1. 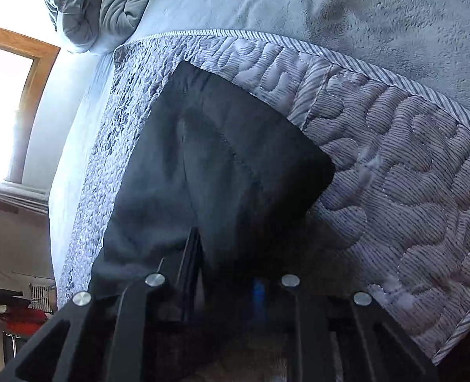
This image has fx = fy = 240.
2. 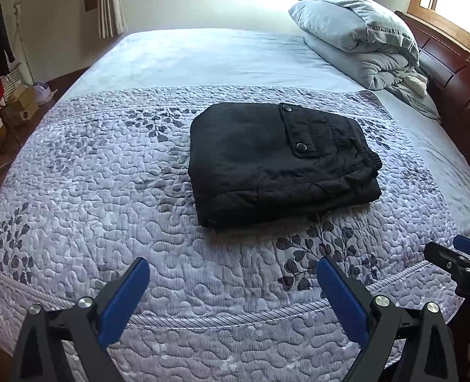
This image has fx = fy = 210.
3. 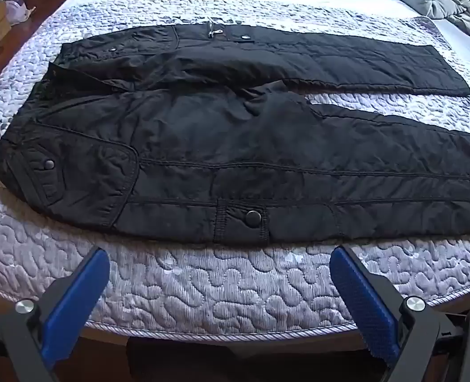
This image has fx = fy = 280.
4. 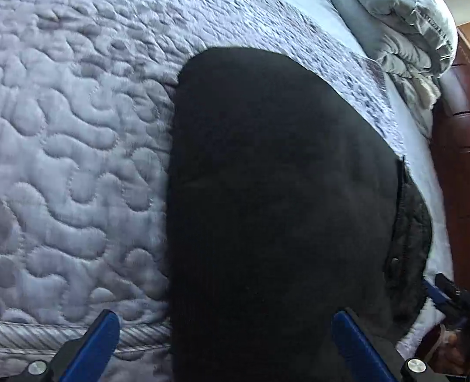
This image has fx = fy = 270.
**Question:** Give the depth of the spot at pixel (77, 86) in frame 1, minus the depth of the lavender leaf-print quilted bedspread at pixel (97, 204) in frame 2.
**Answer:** 4.0 feet

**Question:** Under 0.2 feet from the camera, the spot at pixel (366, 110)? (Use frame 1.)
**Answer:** No

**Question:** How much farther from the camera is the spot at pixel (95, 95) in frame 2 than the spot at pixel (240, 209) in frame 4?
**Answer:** 1.4 feet

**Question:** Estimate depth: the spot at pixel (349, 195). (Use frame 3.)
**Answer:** 1.0 feet

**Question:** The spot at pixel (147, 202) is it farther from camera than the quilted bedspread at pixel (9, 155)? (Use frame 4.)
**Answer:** Yes

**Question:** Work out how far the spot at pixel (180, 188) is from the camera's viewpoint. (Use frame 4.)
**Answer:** 0.5 feet

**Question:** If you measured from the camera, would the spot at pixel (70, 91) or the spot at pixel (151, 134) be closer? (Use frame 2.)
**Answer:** The spot at pixel (151, 134)

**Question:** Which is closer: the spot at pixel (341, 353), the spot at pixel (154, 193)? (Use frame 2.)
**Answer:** The spot at pixel (341, 353)

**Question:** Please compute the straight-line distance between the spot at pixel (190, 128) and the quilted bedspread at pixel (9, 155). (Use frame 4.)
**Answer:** 0.4 feet

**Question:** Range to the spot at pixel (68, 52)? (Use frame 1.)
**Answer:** 4.4 feet

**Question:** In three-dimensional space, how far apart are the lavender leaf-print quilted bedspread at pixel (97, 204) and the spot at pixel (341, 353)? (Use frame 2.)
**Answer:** 1.5 feet

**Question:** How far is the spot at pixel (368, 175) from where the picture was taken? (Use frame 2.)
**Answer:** 1.0 feet

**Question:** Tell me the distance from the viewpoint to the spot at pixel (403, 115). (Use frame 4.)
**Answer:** 2.8 feet

